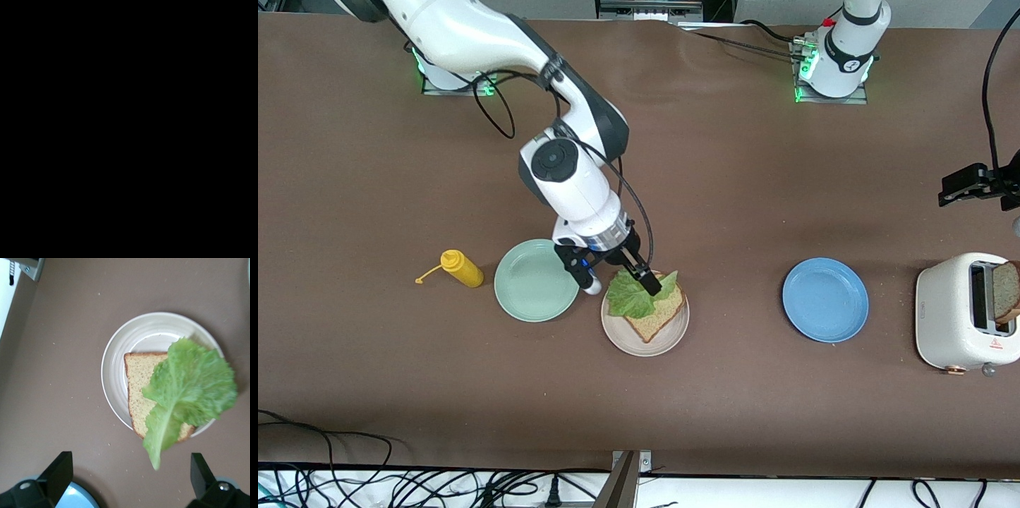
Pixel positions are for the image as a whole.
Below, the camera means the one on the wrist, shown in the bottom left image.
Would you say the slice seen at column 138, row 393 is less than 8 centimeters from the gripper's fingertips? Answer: Nope.
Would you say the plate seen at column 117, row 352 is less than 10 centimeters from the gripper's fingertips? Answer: Nope.
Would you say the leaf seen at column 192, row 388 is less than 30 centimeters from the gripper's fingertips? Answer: Yep.
